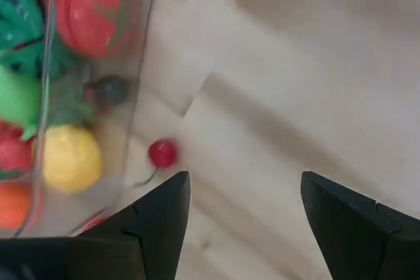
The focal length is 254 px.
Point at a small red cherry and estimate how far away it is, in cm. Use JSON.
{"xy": [162, 152], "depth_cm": 19.3}
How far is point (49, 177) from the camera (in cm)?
19.5
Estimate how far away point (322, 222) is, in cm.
8.9
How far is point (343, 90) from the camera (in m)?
0.16
